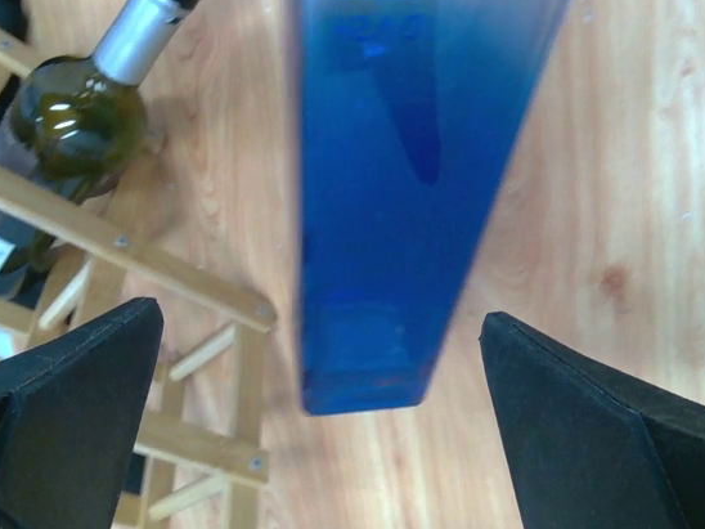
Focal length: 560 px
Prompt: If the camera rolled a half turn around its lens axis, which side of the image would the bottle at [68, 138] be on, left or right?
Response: Right

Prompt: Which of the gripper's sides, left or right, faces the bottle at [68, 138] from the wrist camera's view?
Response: Left

